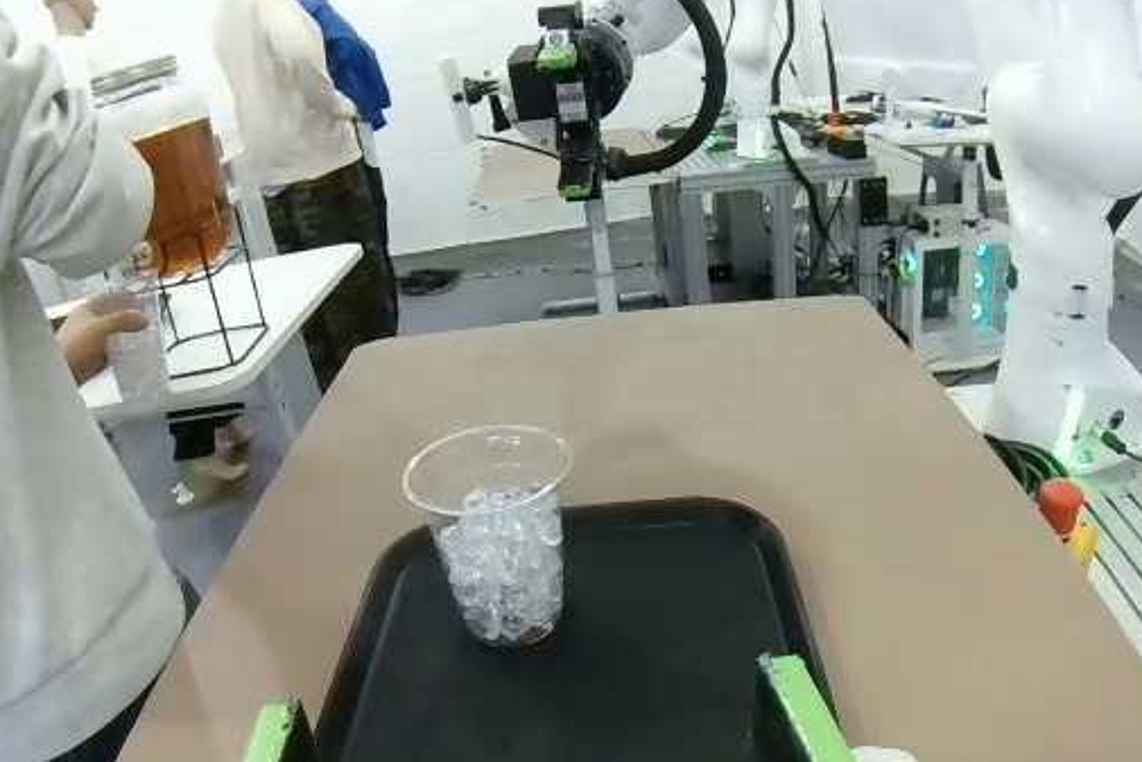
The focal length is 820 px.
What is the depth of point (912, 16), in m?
1.861
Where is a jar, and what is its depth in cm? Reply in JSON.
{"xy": [161, 114], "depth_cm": 82.3}
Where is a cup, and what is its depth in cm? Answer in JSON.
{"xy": [482, 482], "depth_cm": 47.7}
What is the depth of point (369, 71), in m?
2.370
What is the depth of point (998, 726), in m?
0.349
